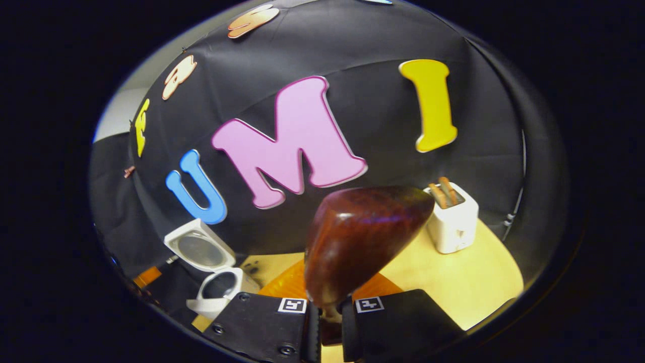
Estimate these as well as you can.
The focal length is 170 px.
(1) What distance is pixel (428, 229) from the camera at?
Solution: 495 millimeters
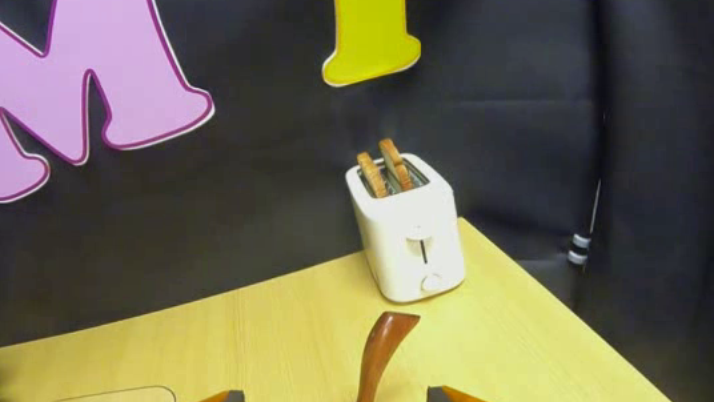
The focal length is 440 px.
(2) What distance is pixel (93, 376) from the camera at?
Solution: 538 millimeters
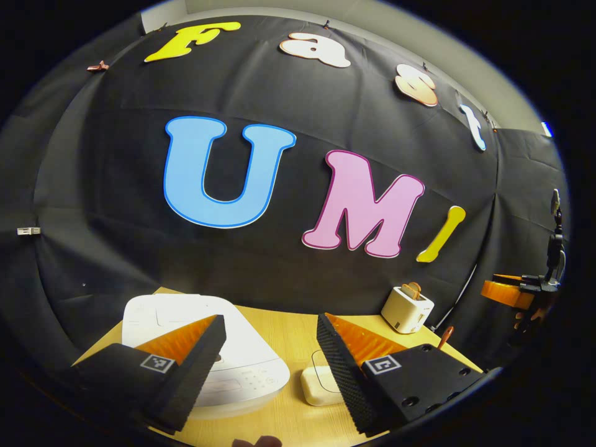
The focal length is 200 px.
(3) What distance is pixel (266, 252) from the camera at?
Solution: 544 millimeters
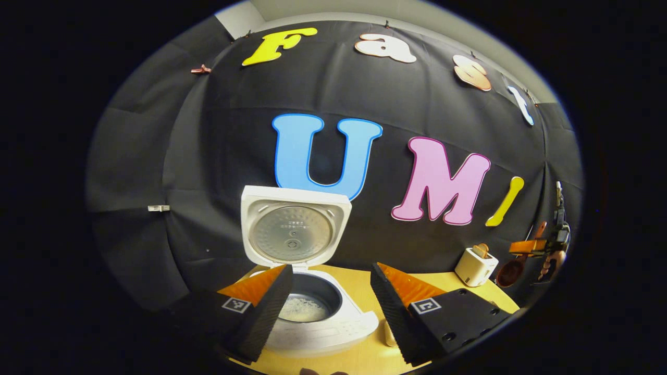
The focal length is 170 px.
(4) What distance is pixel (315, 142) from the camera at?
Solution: 485 millimeters
